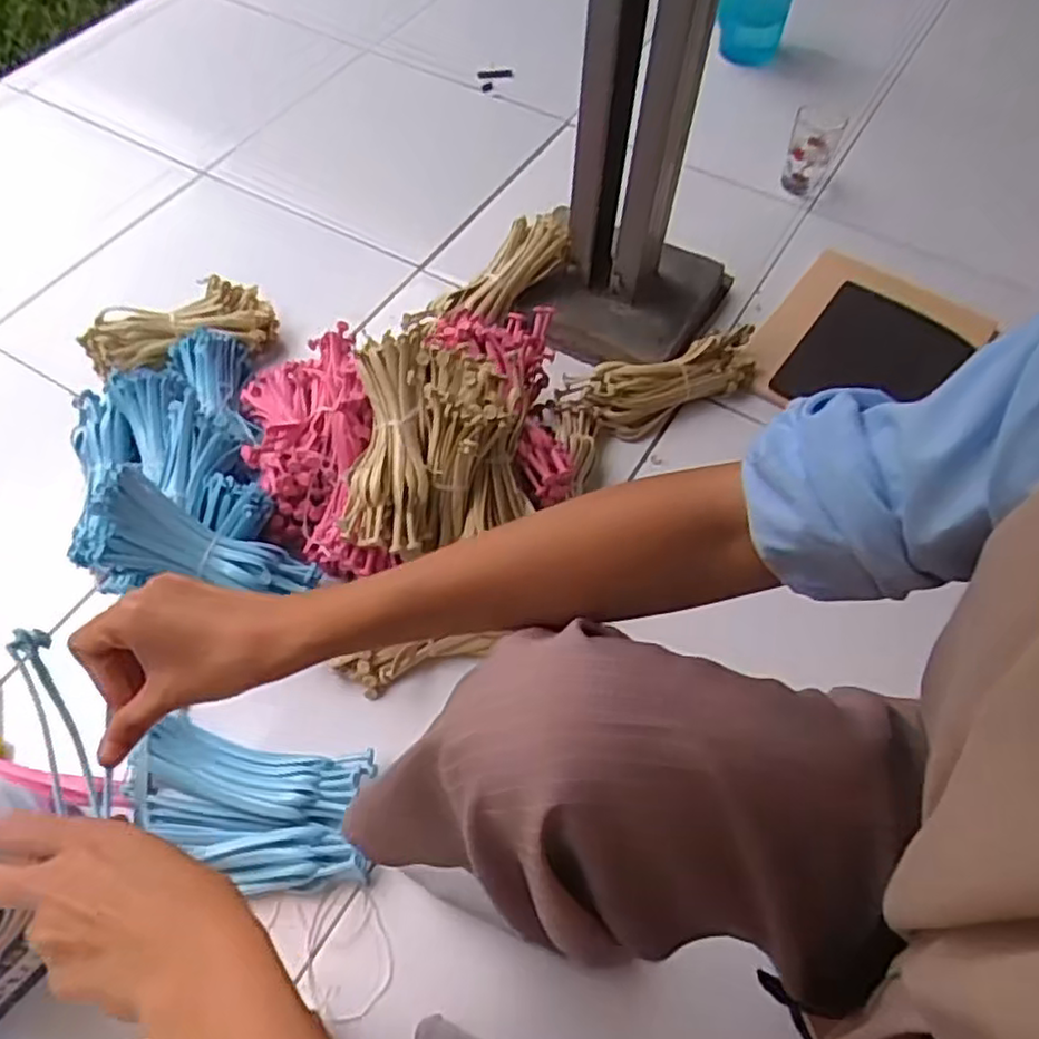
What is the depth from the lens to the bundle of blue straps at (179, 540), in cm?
72.9
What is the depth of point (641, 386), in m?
0.887
